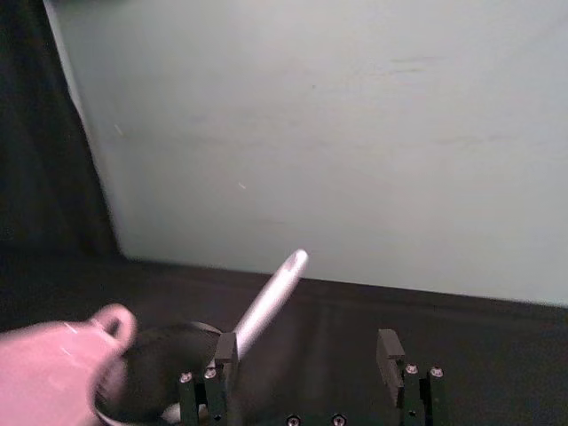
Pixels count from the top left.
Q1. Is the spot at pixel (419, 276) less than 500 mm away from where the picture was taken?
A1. nope

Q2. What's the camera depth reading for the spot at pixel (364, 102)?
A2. 672 mm

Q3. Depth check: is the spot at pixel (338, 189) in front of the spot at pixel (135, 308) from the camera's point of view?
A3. nope

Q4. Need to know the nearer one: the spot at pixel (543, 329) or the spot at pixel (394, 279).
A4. the spot at pixel (543, 329)

